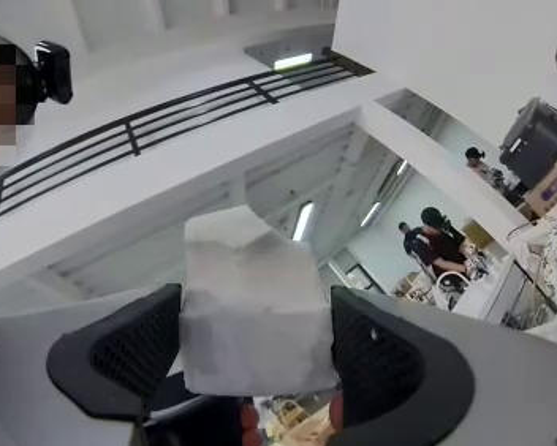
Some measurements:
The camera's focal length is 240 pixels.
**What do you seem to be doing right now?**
Holding a white object in the gripper

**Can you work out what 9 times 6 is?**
54

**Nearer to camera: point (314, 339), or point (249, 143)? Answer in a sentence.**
That's point (314, 339).

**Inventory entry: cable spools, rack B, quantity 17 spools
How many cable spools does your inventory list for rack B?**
The inventory lists 17 spools.

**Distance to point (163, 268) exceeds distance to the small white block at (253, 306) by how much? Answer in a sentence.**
My estimate is 238.3 centimeters.

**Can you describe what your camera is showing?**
A tilted view of a white, high-ceilinged workspace with a black railing and people at the right, with a pale object between two dark gripper fingers in front.

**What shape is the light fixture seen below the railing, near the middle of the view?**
A long, thin bar

